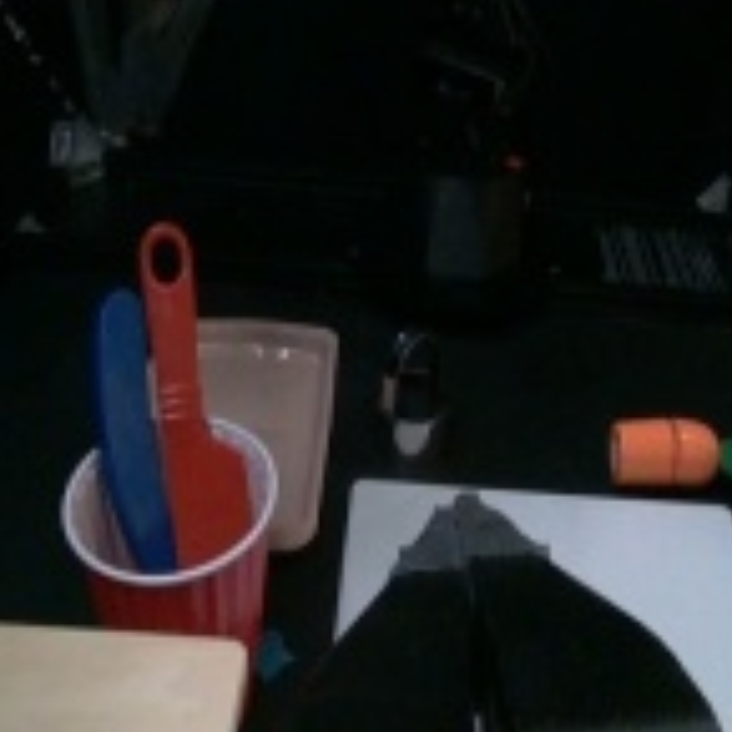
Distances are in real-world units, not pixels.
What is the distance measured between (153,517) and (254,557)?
0.157 ft

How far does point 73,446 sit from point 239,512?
0.659 feet

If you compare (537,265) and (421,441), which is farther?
(537,265)

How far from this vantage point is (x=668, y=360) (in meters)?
0.613

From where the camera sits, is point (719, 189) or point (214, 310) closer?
point (214, 310)

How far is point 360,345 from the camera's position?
0.623 meters

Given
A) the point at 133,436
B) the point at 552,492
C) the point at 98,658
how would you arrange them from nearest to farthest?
1. the point at 98,658
2. the point at 133,436
3. the point at 552,492

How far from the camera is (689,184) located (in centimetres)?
85.9

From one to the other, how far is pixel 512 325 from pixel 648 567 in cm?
22.8

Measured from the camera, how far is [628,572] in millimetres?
453

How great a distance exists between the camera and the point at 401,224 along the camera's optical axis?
0.690m

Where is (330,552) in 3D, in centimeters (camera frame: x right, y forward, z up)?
(-2.0, 46.6, -8.4)

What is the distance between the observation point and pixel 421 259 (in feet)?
2.207

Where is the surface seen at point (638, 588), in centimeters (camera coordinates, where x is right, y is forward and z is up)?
(16.2, 44.5, -9.9)

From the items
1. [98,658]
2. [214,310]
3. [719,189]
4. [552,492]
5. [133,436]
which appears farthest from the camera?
[719,189]

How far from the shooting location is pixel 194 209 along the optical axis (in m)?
0.794

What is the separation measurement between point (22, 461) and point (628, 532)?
0.395 meters

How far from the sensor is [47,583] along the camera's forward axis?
45.6cm

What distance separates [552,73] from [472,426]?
410 mm

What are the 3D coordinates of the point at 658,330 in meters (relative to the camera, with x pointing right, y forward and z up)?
(0.249, 0.644, 0.023)

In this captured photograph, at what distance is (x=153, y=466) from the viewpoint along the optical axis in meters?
0.366

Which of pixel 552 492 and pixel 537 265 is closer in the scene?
pixel 552 492

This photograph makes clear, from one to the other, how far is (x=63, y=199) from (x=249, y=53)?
22.9 centimetres
